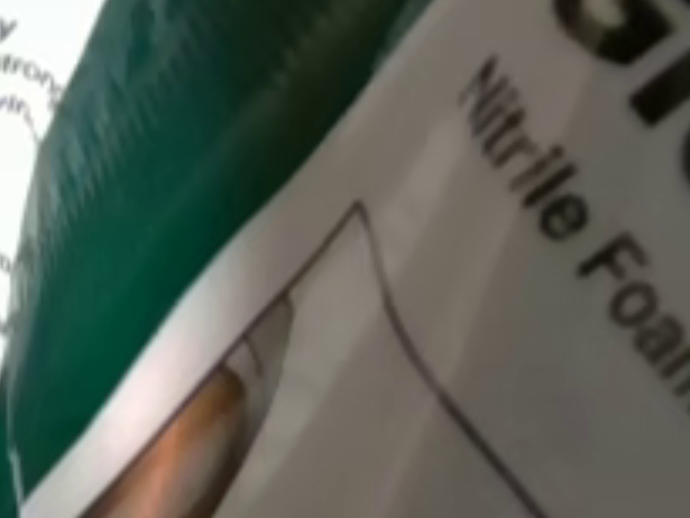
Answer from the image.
Need depth of point column 631, row 62 from the camera. Close to 89 millimetres.
Length of the straight line joining the glove packet at column 496, row 334 and point column 546, row 398? It comes to 7 millimetres.
Guess how far point column 546, row 398 is from the lens. Point column 546, row 398 sits about 95 millimetres away.
Report the depth value at the glove packet at column 496, row 334. That's 93 millimetres.
is point column 425, row 294 further away than 150 millimetres from cam nope
What is the depth value of point column 658, row 368? Close to 96 millimetres.
